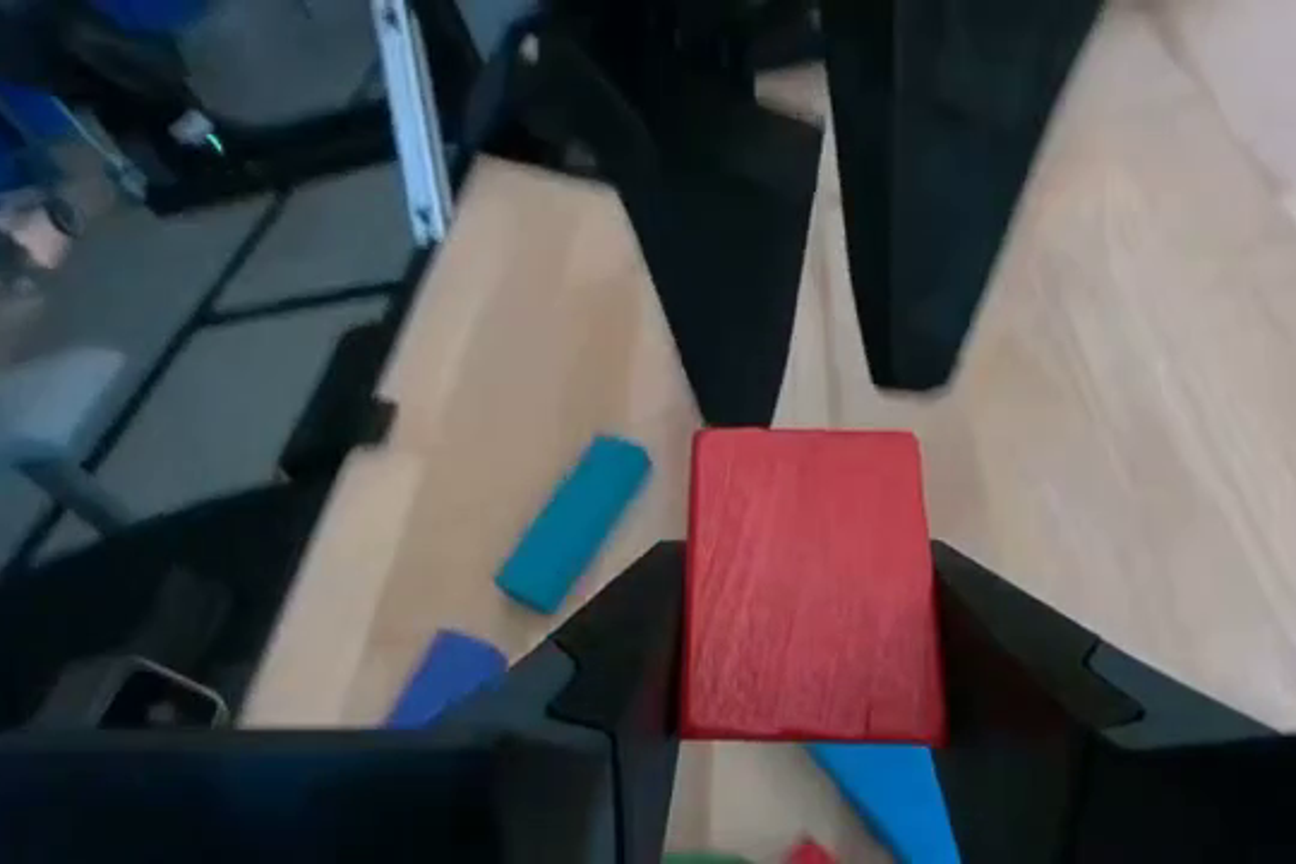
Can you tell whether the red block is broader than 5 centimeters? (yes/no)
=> no
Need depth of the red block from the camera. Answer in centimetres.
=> 8.9
